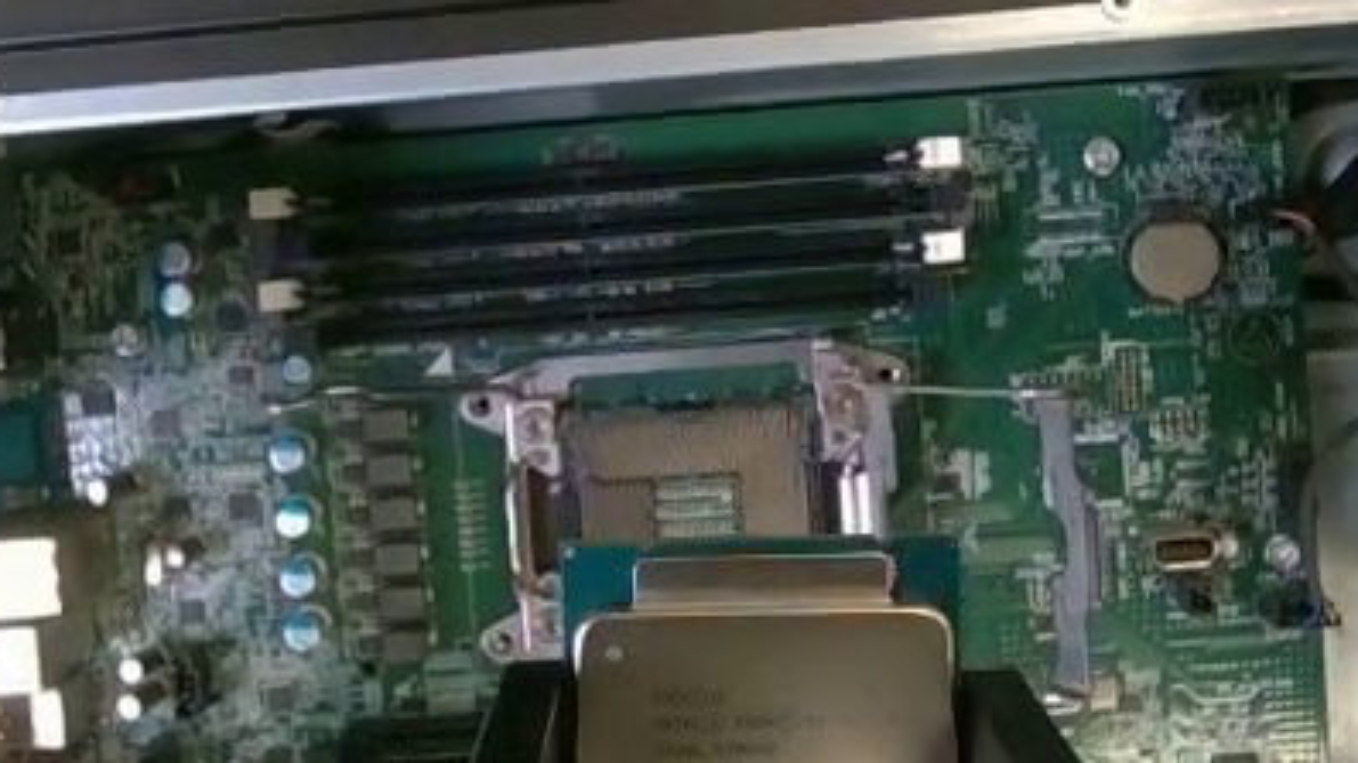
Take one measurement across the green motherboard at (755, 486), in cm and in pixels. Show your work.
Real span ≈ 28.1 cm
Edges: (107, 507), (1303, 469)
Span in the image = √((1303 - 107)² + (507 - 469)²) = 1197 px
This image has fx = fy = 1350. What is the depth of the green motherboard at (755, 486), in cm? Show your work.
Distance = focal length × real span / span in the image = 1350 × 28.1 / 1197 = 31.7 cm
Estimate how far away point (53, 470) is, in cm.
31.6
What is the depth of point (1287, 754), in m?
0.313
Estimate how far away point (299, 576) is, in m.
0.310
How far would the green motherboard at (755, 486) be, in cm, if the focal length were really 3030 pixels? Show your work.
Distance = focal length × real span / span in the image = 3030 × 28.1 / 1197 = 71.1 cm
